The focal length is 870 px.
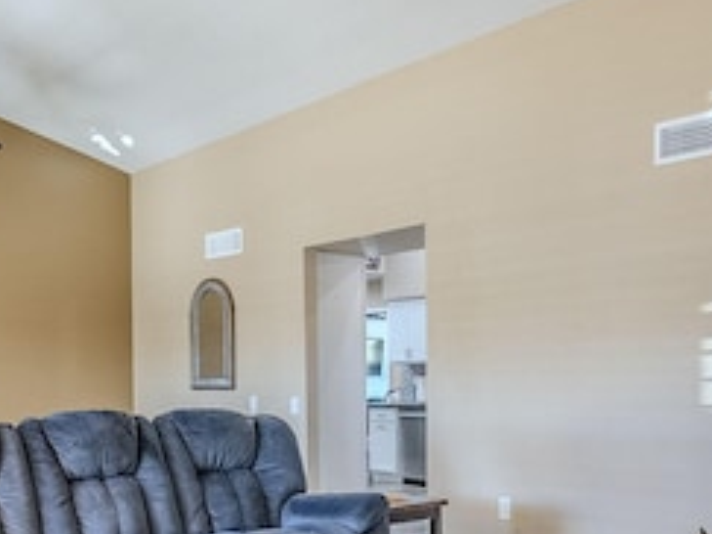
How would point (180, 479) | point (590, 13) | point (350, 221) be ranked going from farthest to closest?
point (350, 221) > point (590, 13) > point (180, 479)

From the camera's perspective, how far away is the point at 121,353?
7.71m

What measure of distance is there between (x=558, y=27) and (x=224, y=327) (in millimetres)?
3338

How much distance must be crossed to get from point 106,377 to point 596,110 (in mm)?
4948

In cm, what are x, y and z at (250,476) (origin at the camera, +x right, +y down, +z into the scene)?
(-50, 99, 395)

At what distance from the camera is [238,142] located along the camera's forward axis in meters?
6.65

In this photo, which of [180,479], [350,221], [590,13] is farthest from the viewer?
[350,221]

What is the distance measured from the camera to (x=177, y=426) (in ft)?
13.0

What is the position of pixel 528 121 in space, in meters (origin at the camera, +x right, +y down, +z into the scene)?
(0.89, -0.74, 4.77)

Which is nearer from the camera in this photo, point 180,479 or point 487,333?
point 180,479

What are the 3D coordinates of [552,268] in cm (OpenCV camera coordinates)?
(100, 3, 461)

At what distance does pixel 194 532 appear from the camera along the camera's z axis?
365cm

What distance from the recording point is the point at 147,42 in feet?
18.5

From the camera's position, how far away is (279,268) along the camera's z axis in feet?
20.4

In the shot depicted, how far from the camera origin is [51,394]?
287 inches

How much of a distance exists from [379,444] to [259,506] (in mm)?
5050

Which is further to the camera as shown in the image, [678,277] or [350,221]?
[350,221]

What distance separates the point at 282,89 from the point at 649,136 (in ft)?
8.46

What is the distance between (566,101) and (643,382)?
4.83 feet

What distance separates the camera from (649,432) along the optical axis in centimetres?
414

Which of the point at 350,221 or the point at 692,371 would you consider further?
the point at 350,221

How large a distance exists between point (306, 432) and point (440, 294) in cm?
158

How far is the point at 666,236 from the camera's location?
420 centimetres
